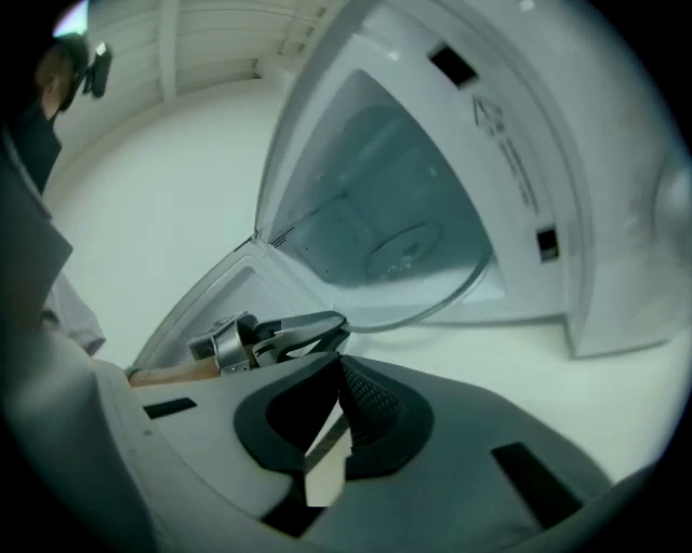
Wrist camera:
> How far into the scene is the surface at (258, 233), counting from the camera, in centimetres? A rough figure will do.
28 centimetres, roughly.
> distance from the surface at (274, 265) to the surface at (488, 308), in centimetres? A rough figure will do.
Estimated: 31 centimetres.
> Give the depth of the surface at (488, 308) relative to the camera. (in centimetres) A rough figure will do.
Its depth is about 11 centimetres.
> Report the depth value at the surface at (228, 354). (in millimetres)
125 millimetres.
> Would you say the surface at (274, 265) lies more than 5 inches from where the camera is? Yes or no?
yes
